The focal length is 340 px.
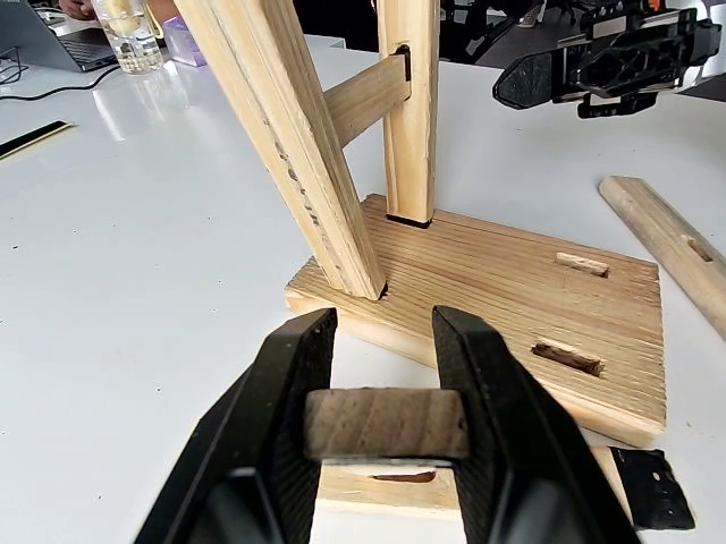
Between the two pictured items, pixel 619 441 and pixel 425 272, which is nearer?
pixel 619 441

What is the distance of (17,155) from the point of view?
1.418ft

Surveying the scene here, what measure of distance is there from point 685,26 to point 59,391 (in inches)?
16.66

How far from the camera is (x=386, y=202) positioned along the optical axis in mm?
307

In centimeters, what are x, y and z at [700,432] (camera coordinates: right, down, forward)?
(18.0, 7.6, 18.8)

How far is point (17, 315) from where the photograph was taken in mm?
256

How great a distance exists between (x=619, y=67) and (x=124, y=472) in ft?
1.111

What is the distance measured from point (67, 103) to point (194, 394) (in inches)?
24.76

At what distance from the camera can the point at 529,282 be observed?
238 millimetres

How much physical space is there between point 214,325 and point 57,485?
116 millimetres

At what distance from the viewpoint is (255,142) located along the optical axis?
0.148 meters

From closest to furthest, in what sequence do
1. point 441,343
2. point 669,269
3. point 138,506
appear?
point 441,343 < point 138,506 < point 669,269

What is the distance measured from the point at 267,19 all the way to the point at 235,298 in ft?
0.632

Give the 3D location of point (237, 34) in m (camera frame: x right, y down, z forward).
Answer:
(-0.045, -0.085, 0.112)

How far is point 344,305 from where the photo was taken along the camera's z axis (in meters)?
0.225

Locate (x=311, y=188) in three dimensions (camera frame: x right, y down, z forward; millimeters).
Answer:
(-29, -49, 157)

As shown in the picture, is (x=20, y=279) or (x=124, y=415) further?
(x=20, y=279)

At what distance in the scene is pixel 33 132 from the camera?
47.8cm

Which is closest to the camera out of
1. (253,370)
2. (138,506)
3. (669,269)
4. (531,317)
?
(253,370)

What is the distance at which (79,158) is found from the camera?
0.421 meters

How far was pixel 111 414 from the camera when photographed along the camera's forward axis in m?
0.204

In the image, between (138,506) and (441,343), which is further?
(138,506)

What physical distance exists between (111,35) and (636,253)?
33.24 inches
